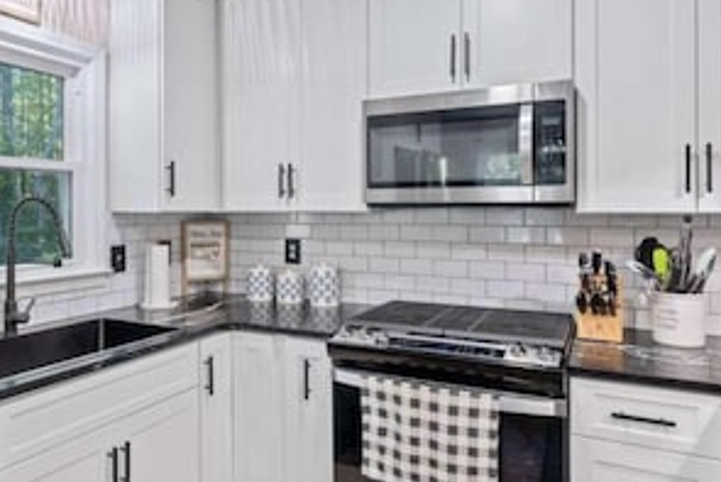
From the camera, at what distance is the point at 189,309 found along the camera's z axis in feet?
8.94

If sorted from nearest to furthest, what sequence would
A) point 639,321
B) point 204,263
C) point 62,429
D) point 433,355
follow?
point 62,429 → point 433,355 → point 639,321 → point 204,263

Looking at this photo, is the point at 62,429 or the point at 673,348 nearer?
the point at 62,429

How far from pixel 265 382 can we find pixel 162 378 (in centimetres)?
47

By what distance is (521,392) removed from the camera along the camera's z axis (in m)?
1.93

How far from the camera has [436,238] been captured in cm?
276

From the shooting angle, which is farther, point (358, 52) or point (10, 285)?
point (358, 52)

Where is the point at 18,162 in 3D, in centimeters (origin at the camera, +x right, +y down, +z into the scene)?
(-142, -32, 231)

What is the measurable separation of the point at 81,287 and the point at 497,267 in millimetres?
1804

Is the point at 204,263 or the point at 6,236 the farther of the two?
the point at 204,263

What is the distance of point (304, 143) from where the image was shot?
269cm

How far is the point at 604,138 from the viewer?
223 cm

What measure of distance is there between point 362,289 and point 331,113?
33.4 inches

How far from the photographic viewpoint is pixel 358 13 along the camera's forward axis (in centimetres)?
256

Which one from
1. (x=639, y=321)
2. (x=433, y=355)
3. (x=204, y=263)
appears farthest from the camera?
(x=204, y=263)

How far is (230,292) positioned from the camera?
317cm

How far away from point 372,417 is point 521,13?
1.57 metres

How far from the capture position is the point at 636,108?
219cm

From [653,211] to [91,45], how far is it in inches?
92.3

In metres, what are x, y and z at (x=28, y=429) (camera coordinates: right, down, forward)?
(-0.93, 0.52, 1.57)

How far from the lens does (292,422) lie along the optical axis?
2.40 m

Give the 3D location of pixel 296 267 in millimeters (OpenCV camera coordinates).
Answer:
(-347, 133, 3027)

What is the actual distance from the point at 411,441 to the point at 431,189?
93cm
